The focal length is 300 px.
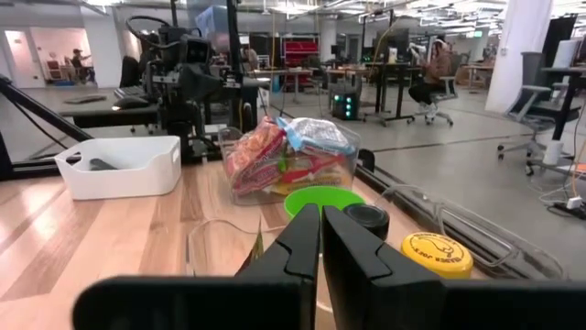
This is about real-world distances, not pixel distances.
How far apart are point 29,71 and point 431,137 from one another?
564.0cm

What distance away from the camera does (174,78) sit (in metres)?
0.538

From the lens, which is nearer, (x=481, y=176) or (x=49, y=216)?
(x=49, y=216)

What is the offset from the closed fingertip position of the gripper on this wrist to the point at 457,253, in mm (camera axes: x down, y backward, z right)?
(43, -103, 107)

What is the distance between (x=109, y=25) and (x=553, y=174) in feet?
18.841

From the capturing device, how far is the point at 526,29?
432.2 centimetres

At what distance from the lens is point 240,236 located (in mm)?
434

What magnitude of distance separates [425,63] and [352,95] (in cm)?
122.3

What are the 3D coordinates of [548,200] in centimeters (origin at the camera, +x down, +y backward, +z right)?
(27.3, -245.0, 211.6)

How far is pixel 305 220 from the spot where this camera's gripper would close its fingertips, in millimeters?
22

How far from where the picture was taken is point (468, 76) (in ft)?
17.474

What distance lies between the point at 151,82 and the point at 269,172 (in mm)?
251

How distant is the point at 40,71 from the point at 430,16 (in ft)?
19.068

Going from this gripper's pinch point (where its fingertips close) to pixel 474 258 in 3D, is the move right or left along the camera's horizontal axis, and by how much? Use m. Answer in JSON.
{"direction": "right", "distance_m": 0.220}

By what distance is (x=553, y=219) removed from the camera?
216.9cm

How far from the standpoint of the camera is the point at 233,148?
1.731ft

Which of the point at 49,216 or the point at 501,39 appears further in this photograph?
the point at 501,39

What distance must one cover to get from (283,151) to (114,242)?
11.24 inches

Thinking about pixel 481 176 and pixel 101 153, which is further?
pixel 481 176

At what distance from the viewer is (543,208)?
2.318 m

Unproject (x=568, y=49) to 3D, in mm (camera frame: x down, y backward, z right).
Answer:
(-1034, -2610, 2423)

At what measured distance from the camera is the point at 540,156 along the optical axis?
10.562 feet

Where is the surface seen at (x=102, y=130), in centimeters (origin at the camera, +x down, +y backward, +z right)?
(-13.7, -110.0, -71.1)

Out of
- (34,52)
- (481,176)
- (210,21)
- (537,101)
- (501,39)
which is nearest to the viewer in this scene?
(210,21)

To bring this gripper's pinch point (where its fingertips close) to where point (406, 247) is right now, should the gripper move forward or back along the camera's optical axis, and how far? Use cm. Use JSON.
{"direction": "forward", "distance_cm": 11.4}

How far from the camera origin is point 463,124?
4.928 metres

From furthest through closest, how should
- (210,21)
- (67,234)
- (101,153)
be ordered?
(210,21)
(101,153)
(67,234)
